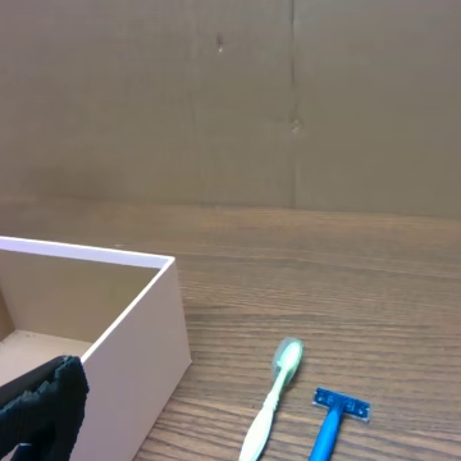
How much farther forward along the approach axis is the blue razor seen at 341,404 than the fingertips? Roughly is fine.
148 millimeters.
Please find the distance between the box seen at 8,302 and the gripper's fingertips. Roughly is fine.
383 millimeters.
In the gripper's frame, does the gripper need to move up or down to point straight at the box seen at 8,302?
Down.
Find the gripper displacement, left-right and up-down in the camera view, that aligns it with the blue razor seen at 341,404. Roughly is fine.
46 millimeters to the right, 168 millimeters down.
